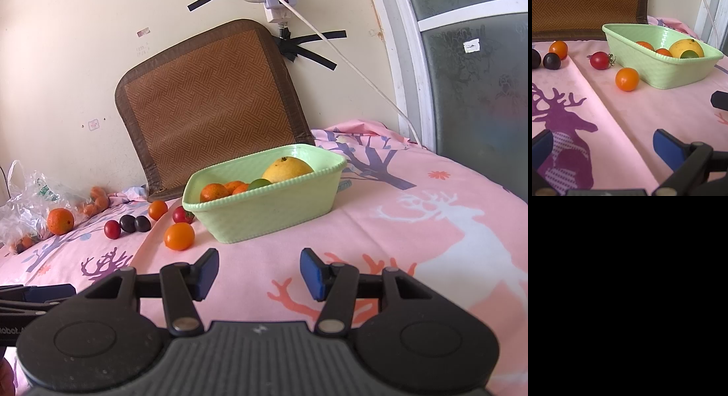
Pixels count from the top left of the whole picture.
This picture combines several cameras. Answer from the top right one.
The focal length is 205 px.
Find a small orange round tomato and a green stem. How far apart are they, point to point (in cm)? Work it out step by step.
Small orange round tomato: pixel (627, 79), depth ~ 25.0 cm
Green stem: pixel (611, 59), depth ~ 30.8 cm
Difference in the image plane ~ 3.7 cm
Depth difference = 30.8 - 25.0 = 5.8 cm
Straight-line distance = sqrt(difference in the image plane**2 + depth difference**2) = sqrt(3.7**2 + 5.8**2) = 6.9 cm
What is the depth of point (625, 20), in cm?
54.2
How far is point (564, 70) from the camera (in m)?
0.286
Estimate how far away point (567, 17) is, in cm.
48.6
